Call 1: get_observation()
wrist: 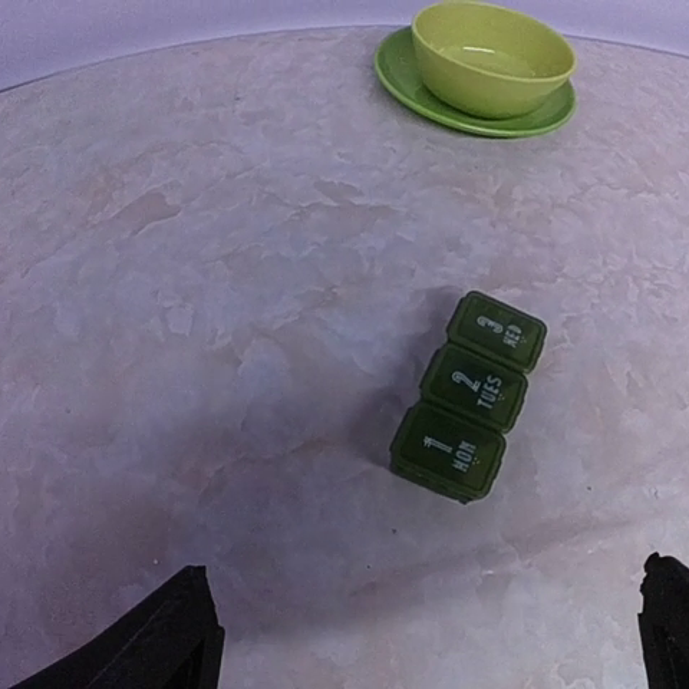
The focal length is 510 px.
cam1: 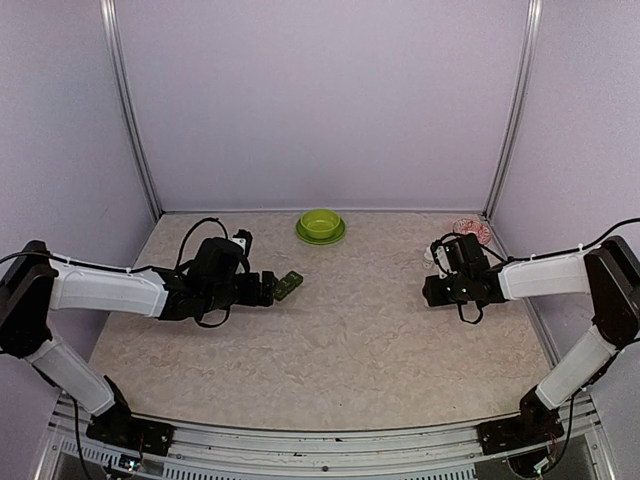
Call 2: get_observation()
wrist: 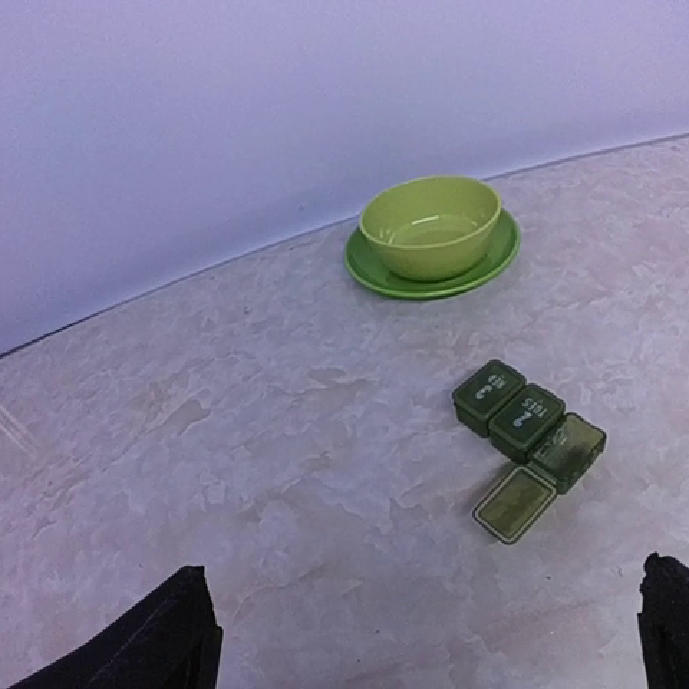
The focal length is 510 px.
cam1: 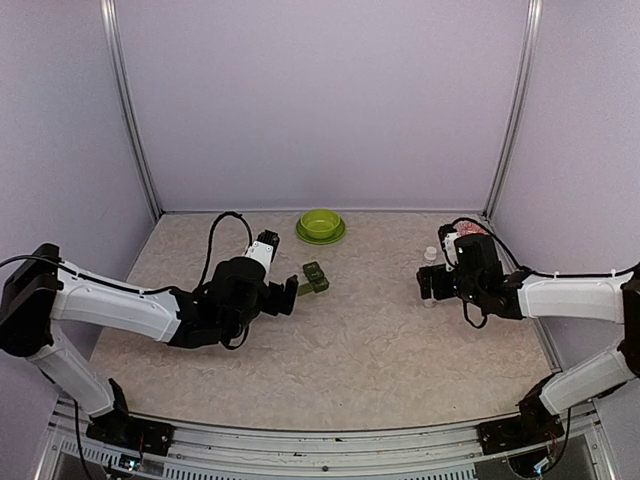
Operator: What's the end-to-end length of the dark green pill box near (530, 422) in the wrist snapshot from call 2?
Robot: Around 0.044 meters.
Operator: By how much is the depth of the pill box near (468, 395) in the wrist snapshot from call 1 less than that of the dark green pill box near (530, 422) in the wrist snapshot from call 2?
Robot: 0.072 meters.
